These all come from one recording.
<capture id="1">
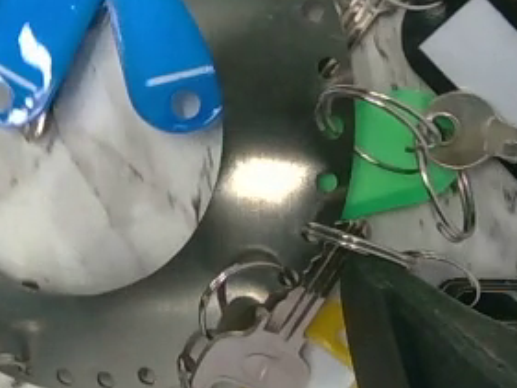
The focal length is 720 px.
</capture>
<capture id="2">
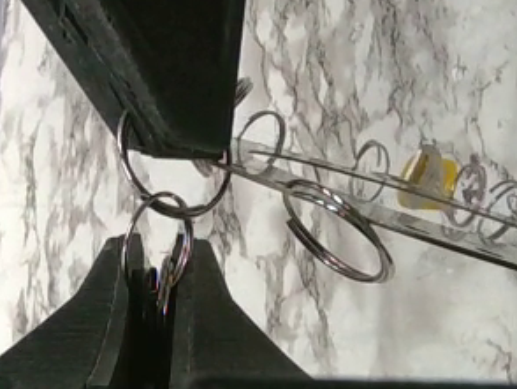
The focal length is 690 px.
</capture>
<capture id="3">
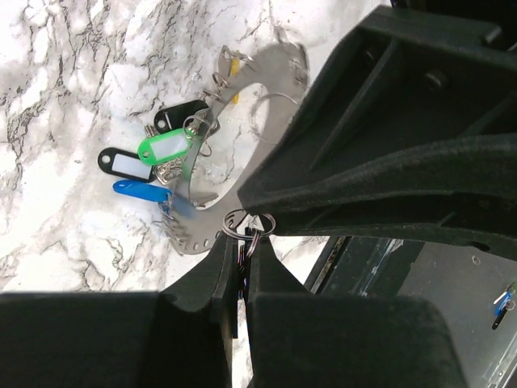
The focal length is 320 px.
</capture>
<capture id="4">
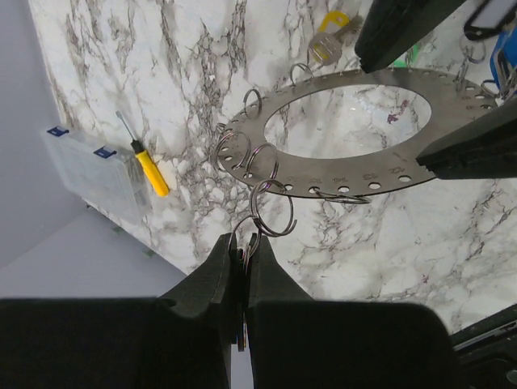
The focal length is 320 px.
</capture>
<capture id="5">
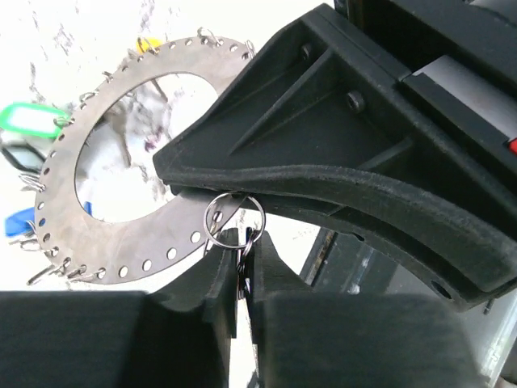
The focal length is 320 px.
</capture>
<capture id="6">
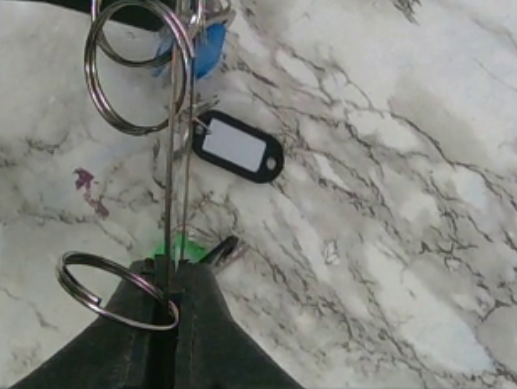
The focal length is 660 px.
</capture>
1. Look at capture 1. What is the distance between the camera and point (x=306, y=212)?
about 0.151 metres
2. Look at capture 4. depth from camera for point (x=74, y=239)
about 0.743 metres
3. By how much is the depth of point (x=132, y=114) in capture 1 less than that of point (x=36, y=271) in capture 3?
0.095 metres
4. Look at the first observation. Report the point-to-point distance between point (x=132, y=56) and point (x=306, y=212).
about 0.049 metres
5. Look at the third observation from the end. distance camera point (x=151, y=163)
about 0.501 metres
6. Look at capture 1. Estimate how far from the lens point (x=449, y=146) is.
about 0.142 metres
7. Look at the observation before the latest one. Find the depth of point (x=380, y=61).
about 0.085 metres
